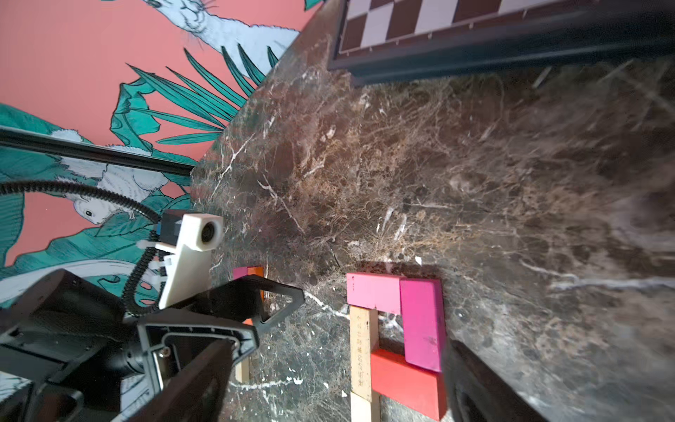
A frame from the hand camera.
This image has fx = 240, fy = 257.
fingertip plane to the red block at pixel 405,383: 2 in.
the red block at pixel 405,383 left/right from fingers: Right: 2 in.
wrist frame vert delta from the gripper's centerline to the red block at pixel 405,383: Down: 4 in.
